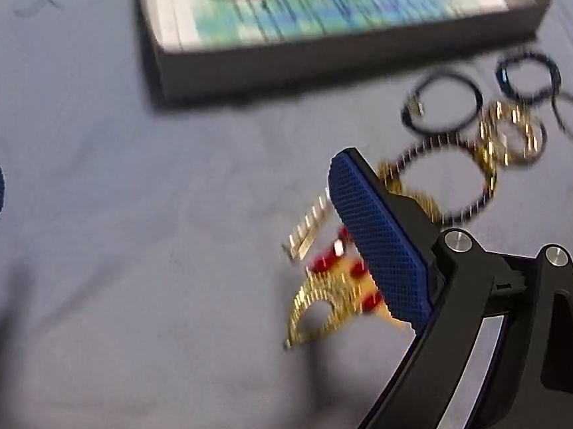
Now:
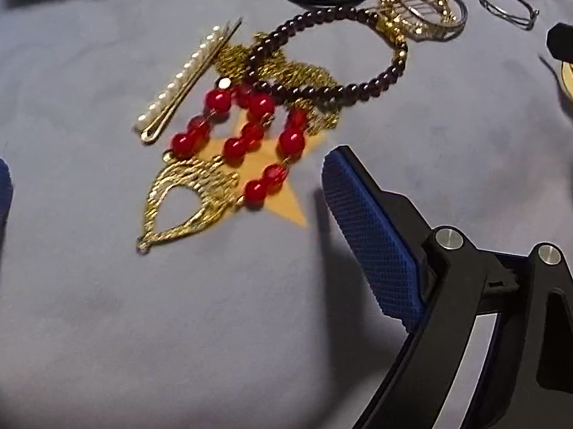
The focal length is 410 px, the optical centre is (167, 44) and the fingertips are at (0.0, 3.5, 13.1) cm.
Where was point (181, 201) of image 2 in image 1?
[319, 310]
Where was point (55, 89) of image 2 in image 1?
[213, 204]
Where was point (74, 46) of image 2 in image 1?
[227, 163]
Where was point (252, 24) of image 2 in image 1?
[377, 152]
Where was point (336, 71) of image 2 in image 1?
[441, 198]
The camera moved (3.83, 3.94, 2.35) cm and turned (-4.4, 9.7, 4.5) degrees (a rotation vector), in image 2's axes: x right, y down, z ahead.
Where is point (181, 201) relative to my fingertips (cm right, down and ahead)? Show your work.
Same point in image 1: (319, 310)
Lens distortion: too large to triangulate
Depth ≈ 11.7 cm
Right of the camera ≈ 0.4 cm
Down from the camera ≈ 4.7 cm
Offset = (right, down, depth) - fingertips = (0.4, 4.7, 11.7) - (0.0, 3.5, 13.1) = (0.4, 1.2, -1.4) cm
If I closed now, would that point be between the fingertips? yes
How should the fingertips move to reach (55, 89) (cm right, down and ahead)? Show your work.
Same point in image 1: (213, 204)
Lens distortion: too large to triangulate
Depth ≈ 14.8 cm
Right of the camera ≈ -4.2 cm
Down from the camera ≈ 1.7 cm
Offset = (right, down, depth) - fingertips = (-4.2, 1.7, 14.8) - (0.0, 3.5, 13.1) = (-4.2, -1.8, 1.7) cm
If I closed now, would that point be between the fingertips? no
